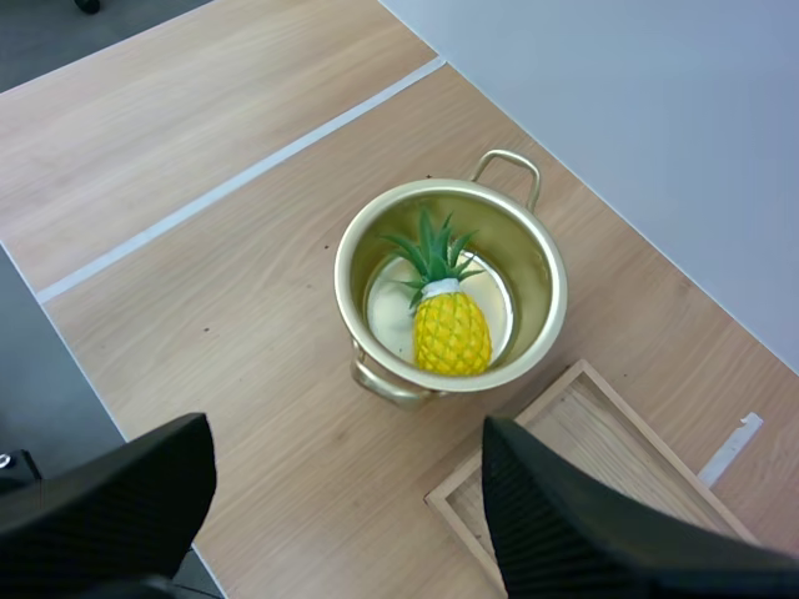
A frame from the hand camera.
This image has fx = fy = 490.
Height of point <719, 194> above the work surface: 8.6 centimeters.
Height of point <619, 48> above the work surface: 13.0 centimeters.
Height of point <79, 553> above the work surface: 29.8 centimeters.
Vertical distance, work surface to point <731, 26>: 18.6 centimeters.
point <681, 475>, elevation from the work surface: 2.3 centimeters.
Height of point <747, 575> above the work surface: 32.4 centimeters.
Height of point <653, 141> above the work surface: 8.5 centimeters.
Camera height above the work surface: 38.0 centimeters.
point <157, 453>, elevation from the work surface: 28.1 centimeters.
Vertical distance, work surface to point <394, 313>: 0.0 centimeters.
